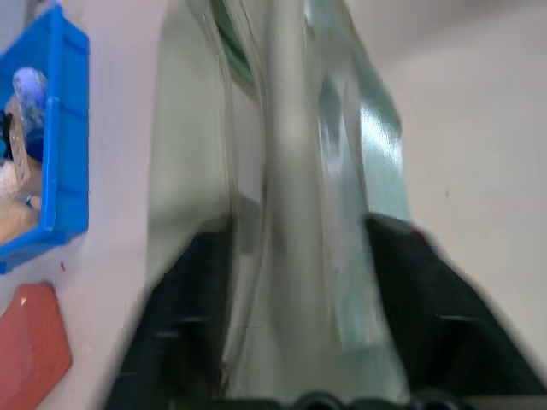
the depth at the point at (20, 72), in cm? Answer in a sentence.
Seen from the camera, the point at (20, 72) lies at a depth of 48 cm.
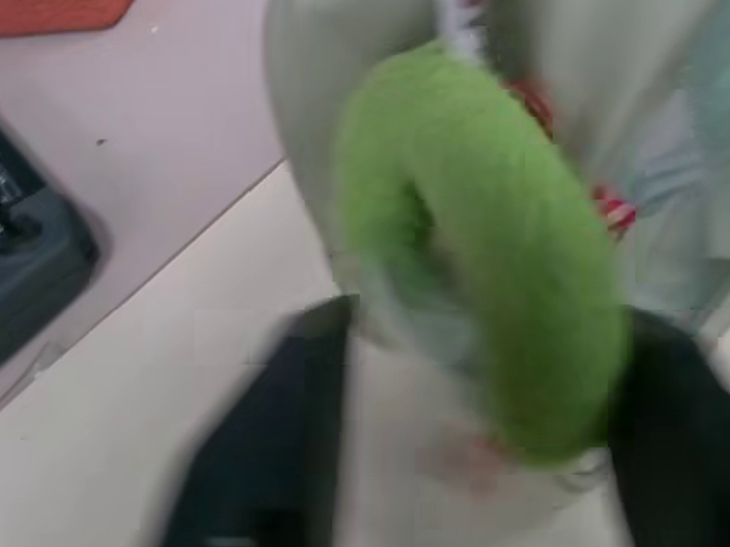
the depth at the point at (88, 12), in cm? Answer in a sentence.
Seen from the camera, the point at (88, 12) lies at a depth of 44 cm.
